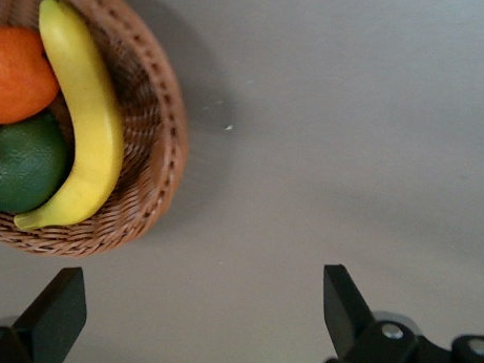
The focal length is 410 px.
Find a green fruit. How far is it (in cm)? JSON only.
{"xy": [20, 167], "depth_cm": 31.3}
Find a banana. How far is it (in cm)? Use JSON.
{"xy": [74, 56], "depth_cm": 29.1}
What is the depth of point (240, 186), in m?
0.382
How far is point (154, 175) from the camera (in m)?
0.315
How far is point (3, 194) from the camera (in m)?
0.317
